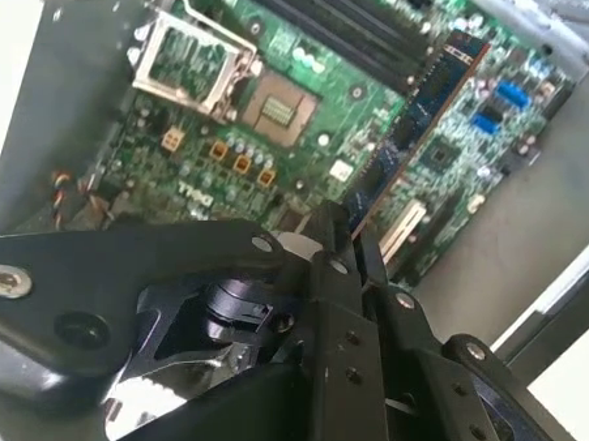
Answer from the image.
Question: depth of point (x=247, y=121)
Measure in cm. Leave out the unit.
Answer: 35.4

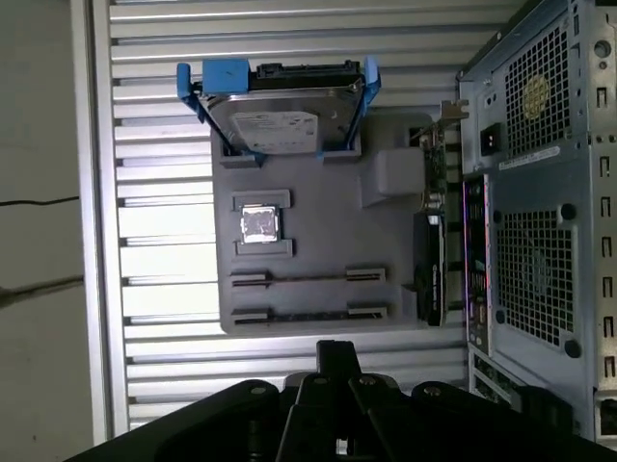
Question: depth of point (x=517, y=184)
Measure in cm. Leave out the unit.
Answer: 27.6

